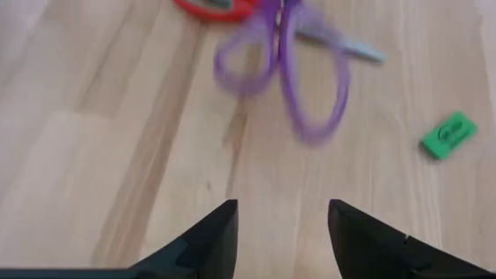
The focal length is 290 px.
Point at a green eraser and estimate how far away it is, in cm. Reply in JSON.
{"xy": [457, 129], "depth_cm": 20.6}
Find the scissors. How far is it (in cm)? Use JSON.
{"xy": [239, 84], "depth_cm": 22.0}
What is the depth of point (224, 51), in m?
0.232
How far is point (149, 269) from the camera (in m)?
0.056
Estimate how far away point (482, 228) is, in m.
0.187
